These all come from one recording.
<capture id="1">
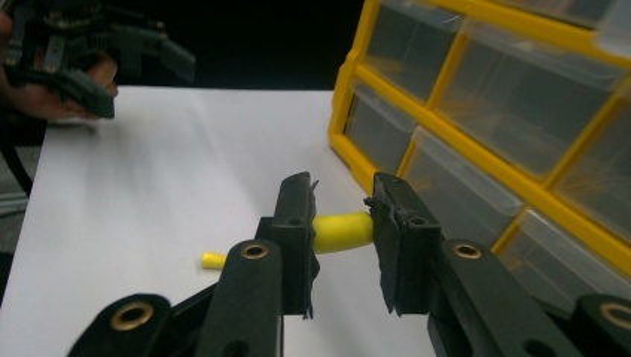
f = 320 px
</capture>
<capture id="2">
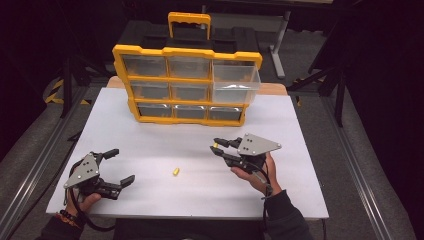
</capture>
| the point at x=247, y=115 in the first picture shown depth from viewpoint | 48.1 cm |
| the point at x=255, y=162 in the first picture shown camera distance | 39.0 cm |
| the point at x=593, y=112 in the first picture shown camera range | 19.3 cm |
